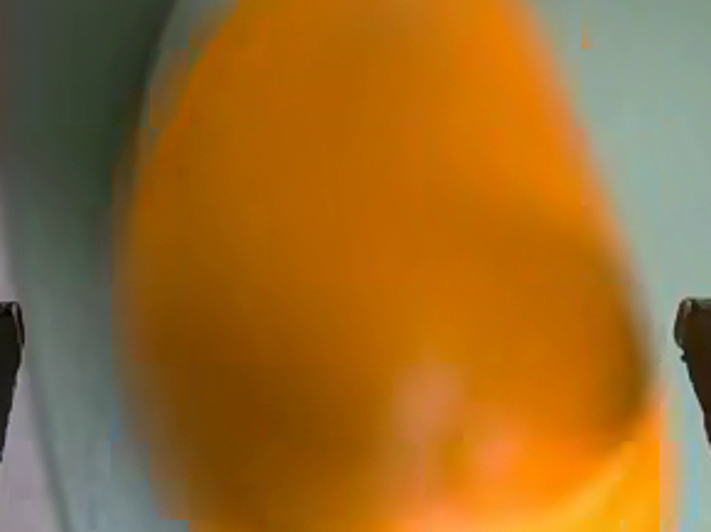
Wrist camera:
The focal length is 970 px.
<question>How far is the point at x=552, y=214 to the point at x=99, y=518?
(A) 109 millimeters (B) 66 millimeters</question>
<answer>(B)</answer>
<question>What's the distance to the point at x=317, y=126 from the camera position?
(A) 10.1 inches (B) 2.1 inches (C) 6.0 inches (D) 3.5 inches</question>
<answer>(D)</answer>
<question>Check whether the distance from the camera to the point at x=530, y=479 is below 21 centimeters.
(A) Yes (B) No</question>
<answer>(A)</answer>
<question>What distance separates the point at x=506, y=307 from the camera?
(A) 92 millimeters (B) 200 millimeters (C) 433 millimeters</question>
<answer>(A)</answer>
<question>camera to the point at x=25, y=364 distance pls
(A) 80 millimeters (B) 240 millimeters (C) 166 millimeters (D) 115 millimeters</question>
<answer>(D)</answer>
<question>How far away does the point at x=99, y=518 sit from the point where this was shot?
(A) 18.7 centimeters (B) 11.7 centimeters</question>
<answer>(B)</answer>
